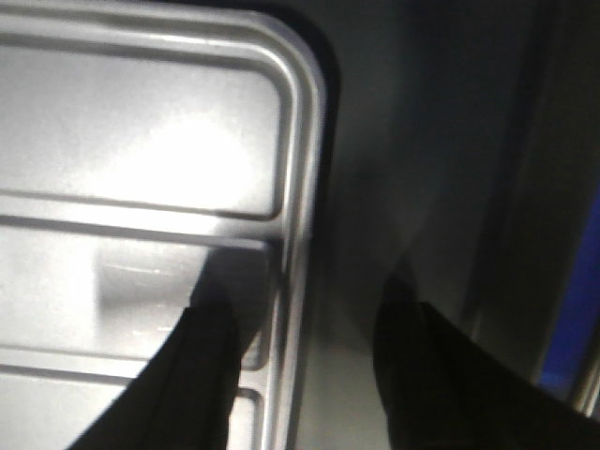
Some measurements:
Q1. is the spot at pixel (481, 22) closer than 0.2 m to the camera
Answer yes or no.
A1. Yes.

Q2. camera to the silver tray at pixel (142, 140) distance pls
Measure in m. Just the number.
A2. 0.104

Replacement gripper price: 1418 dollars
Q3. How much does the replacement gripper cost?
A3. The replacement gripper costs 1418 dollars.

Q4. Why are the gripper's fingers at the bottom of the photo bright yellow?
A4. They aren't yellow; the gripper's fingers are black.

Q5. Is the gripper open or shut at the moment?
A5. It's open.

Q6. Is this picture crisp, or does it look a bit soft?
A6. It looks soft and somewhat blurry.

